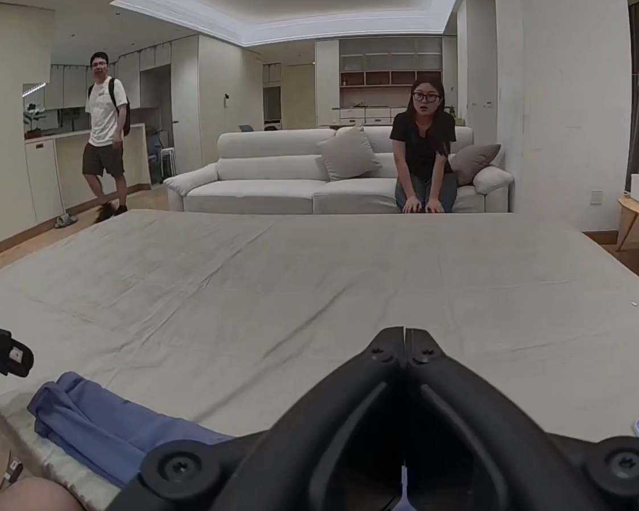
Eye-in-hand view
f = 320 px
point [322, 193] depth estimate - 87 in
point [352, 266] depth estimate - 32 in
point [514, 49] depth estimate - 56 in
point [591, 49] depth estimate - 45 in
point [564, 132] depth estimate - 56 in
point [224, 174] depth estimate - 114 in
